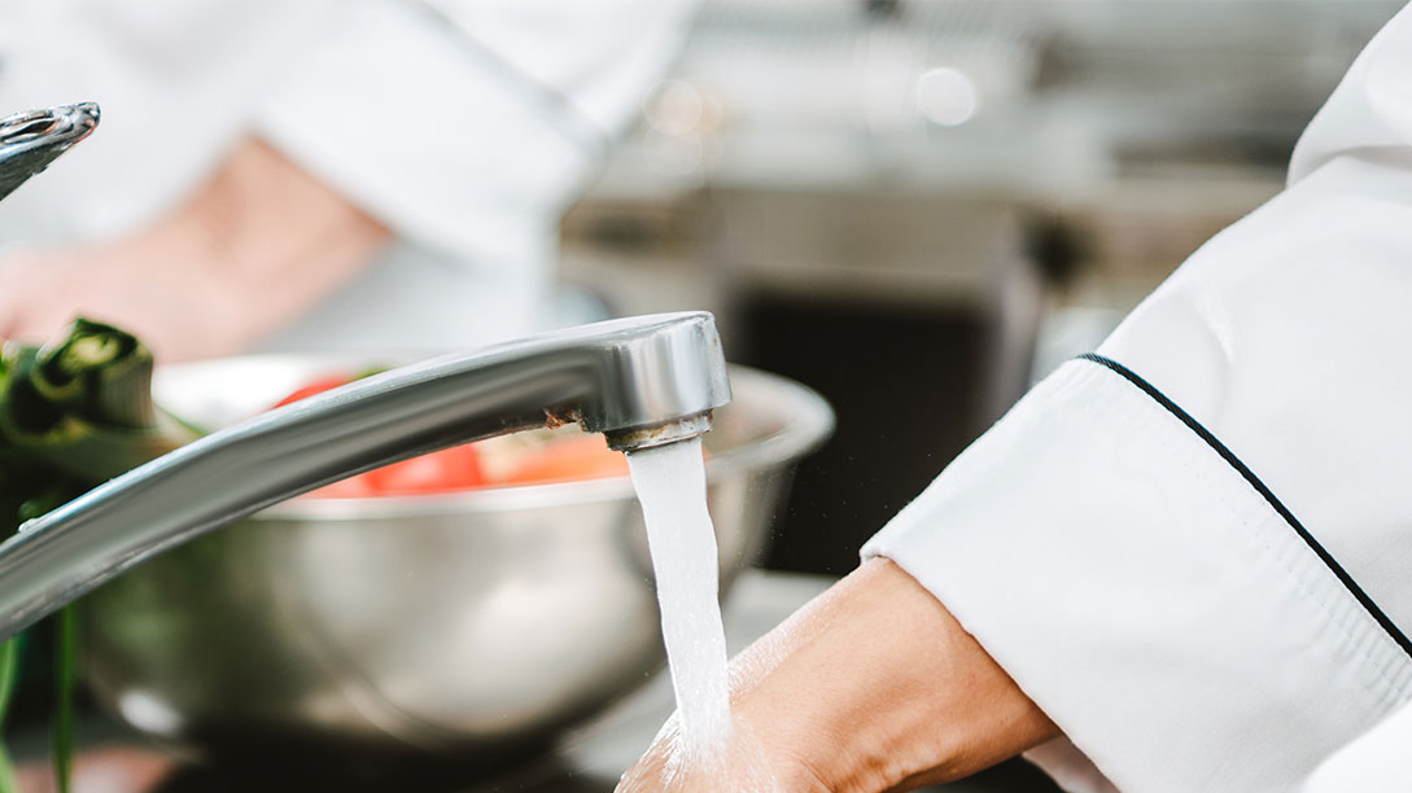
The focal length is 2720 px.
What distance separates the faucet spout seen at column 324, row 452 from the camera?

66.1 cm

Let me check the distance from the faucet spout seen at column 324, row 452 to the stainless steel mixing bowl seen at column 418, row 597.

22.2 cm

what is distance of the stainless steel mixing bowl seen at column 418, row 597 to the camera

88.2 cm

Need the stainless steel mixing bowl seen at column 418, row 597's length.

25.6 cm

